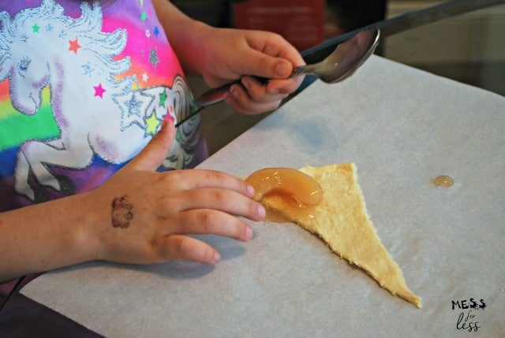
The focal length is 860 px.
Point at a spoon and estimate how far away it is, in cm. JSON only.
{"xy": [322, 68], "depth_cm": 70.2}
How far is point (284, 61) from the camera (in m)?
0.70
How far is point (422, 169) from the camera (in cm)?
67.4
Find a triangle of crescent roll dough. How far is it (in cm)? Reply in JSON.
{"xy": [350, 228], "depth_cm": 62.9}
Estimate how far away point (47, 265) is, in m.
0.60
